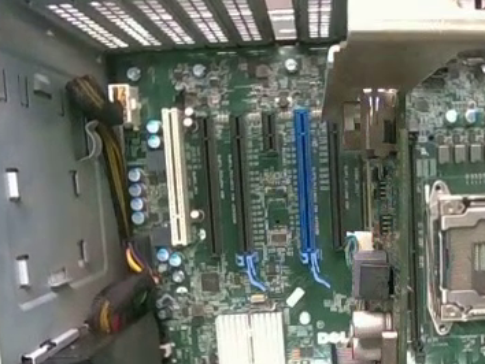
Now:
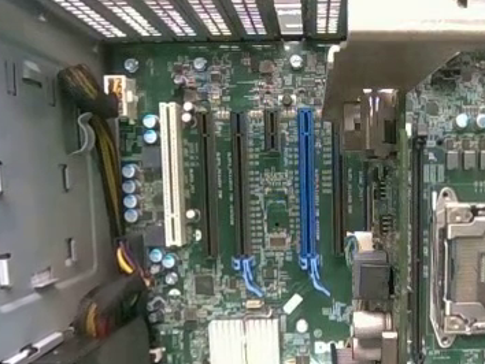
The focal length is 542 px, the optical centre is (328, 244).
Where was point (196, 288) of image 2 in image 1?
[202, 285]
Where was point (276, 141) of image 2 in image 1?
[274, 142]
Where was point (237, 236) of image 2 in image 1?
[240, 233]
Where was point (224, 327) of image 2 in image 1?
[230, 322]
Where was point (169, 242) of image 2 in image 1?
[175, 242]
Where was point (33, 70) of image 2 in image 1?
[43, 82]
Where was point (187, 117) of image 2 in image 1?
[188, 121]
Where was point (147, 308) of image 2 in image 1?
[156, 305]
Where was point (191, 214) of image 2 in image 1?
[195, 214]
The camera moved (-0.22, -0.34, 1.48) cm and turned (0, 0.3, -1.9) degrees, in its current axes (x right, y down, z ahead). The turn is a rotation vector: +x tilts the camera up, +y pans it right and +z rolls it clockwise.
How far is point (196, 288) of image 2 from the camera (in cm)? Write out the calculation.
In image 1: (202, 285)
Lens distortion: small
Without the rotation = (202, 285) rotated by (0, -0.3, 1.9) degrees = (198, 281)
Disparity in y = 281 - 288 = -7 px, too small to triangulate
Depth ≈ 34.1 cm
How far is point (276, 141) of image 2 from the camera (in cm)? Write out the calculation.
In image 1: (274, 142)
Lens distortion: small
Without the rotation = (274, 142) rotated by (0, -0.3, 1.9) degrees = (275, 140)
Disparity in x = 275 - 276 = -1 px, too small to triangulate
Depth ≈ 33.2 cm
